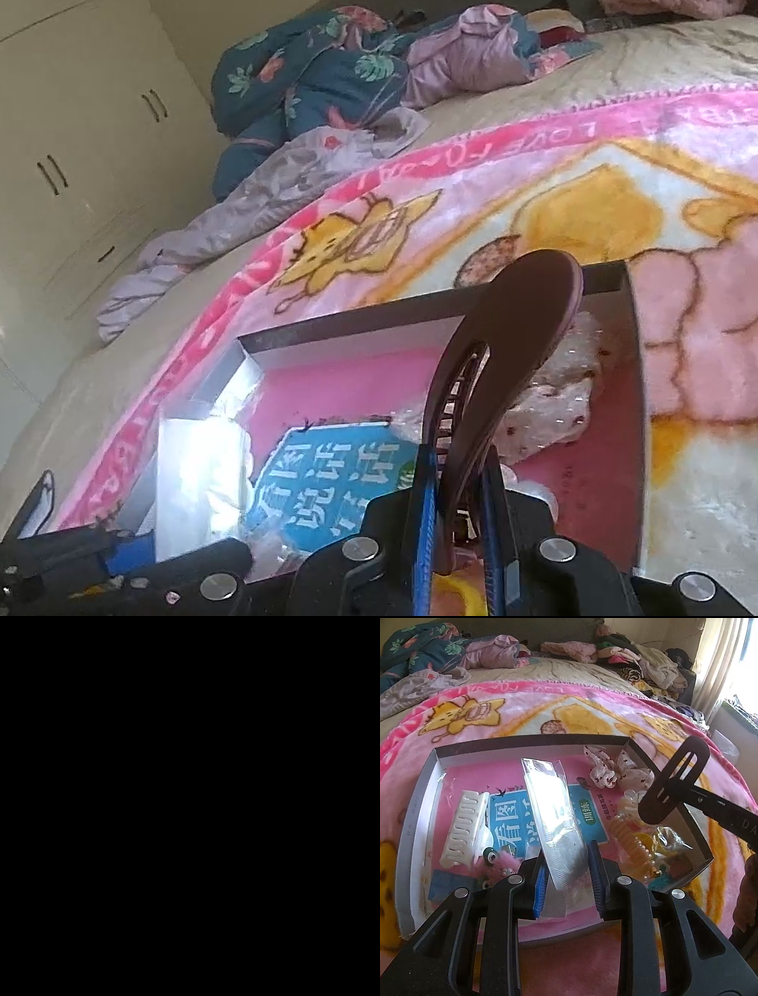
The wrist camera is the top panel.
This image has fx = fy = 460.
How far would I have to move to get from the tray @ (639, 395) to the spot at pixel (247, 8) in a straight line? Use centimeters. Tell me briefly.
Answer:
281.2 cm or so.
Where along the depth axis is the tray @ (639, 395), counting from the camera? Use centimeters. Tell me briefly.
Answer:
Around 14.4 cm.
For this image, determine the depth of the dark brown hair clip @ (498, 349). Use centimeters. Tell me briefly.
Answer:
Around 9.7 cm.
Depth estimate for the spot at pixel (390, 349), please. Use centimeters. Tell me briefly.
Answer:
I'd say 29.9 cm.
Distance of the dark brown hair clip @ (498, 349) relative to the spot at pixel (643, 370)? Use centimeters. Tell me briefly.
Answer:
I get 8.8 cm.
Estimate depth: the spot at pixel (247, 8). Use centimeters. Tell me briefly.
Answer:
214.9 cm from the camera.
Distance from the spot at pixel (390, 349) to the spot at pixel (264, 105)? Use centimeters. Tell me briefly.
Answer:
They're about 121.1 cm apart.
